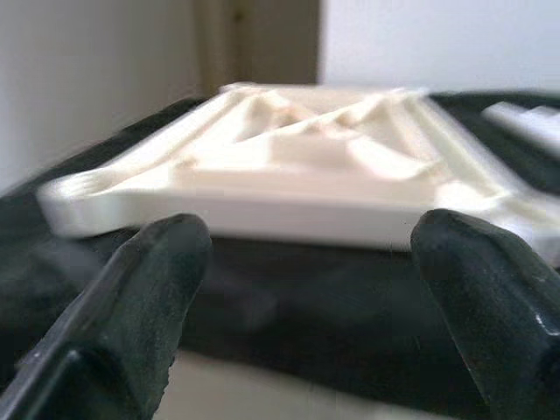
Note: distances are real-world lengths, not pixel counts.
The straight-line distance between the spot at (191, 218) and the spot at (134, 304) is 3 centimeters.
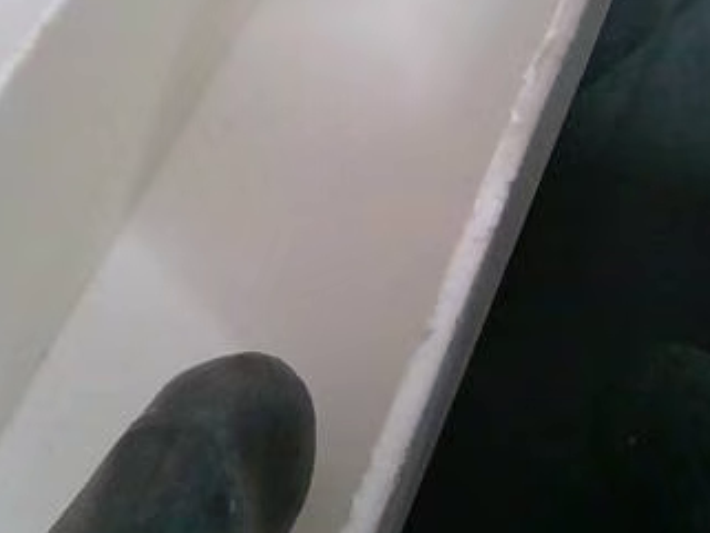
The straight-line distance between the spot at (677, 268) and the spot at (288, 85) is 8 centimeters.
